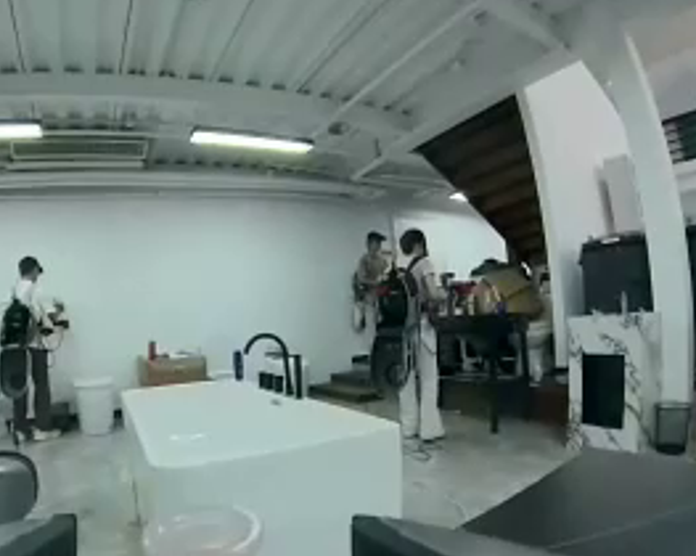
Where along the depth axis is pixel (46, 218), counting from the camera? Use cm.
I'd estimate 392.1 cm.
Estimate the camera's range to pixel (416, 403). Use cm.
The depth is 329.2 cm.
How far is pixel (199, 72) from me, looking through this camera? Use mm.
Roughly 3234 mm from the viewpoint.
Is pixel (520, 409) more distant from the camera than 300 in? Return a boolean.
false
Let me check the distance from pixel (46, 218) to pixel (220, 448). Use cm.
Roughly 448.7 cm.
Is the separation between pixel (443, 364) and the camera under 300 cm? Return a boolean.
false
